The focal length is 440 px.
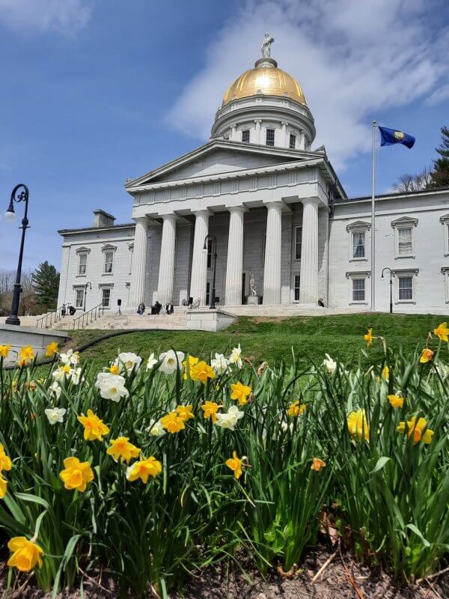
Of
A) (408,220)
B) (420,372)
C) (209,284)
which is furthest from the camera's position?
(209,284)

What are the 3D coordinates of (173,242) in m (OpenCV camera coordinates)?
(-5.05, -5.64, 43.06)

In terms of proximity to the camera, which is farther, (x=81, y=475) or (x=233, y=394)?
(x=233, y=394)

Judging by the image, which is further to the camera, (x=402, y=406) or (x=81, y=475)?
(x=402, y=406)

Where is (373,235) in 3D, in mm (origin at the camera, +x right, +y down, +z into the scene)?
(11973, -5157, 35219)

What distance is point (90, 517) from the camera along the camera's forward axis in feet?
7.73

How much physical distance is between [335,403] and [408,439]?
61cm

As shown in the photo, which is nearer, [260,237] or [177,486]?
[177,486]

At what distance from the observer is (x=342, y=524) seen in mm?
2750

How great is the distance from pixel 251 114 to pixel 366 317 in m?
33.5

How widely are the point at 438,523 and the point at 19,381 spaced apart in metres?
2.99

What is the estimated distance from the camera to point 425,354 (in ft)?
9.05

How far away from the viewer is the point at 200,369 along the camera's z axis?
2557 mm

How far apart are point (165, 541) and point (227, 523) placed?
50 cm

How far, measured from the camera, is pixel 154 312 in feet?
127

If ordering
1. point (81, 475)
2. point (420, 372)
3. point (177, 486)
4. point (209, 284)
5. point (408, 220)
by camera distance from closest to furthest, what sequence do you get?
point (81, 475), point (177, 486), point (420, 372), point (408, 220), point (209, 284)

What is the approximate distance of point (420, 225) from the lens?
126 feet

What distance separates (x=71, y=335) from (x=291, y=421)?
2072 cm

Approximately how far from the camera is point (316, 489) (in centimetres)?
238

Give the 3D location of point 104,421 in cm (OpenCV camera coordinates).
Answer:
(-75, 77, 274)

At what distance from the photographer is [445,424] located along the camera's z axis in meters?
3.06

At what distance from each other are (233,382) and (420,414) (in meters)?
1.59

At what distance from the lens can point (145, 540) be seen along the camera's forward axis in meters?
2.22
